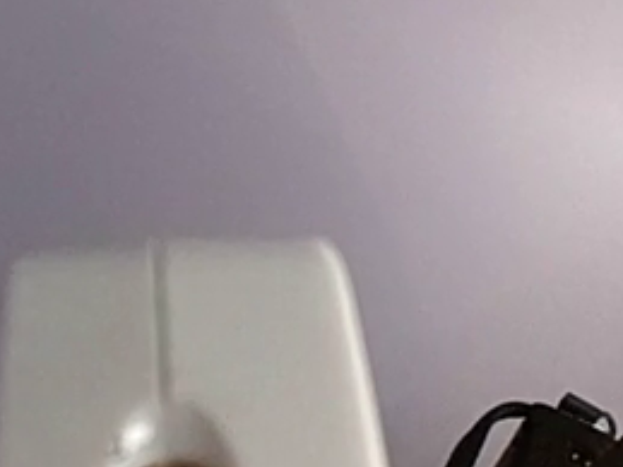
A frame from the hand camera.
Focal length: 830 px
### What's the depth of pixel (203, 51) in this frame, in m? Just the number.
0.778

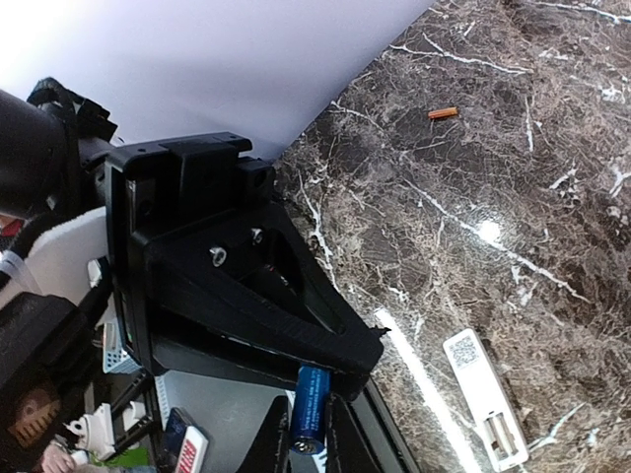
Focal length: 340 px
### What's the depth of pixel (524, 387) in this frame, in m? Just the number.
0.259

